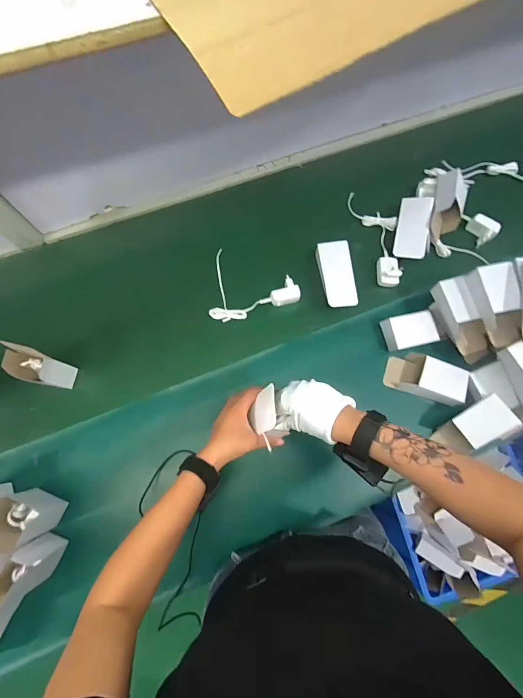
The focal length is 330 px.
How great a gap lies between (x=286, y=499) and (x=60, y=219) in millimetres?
783

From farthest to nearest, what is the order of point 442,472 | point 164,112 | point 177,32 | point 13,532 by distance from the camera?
1. point 164,112
2. point 13,532
3. point 442,472
4. point 177,32

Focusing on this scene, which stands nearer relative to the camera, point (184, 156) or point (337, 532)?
point (337, 532)

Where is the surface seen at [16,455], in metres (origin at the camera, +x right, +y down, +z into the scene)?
(-0.451, 0.196, 0.611)

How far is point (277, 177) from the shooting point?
30.81 inches

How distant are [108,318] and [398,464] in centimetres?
63.1

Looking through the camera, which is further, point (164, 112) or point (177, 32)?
point (164, 112)

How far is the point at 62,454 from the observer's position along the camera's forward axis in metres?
0.621

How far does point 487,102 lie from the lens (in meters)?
0.848

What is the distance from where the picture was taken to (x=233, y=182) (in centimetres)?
78.5

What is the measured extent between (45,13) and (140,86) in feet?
1.285

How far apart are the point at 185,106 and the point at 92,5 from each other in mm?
431

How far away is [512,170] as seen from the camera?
82.1 cm

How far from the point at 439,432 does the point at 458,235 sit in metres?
0.460

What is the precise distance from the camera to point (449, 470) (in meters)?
0.354

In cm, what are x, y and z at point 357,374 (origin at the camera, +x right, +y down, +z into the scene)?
(20.0, 5.3, 69.6)

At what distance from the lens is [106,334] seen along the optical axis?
0.713m

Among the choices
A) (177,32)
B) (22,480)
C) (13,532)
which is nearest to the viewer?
(177,32)

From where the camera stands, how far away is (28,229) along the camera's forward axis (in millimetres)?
698

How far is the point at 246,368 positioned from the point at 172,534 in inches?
13.23

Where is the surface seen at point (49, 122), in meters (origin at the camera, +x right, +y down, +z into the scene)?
(-0.373, -0.397, 0.585)

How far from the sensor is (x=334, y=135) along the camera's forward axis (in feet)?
2.604

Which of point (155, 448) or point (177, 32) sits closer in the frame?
point (177, 32)
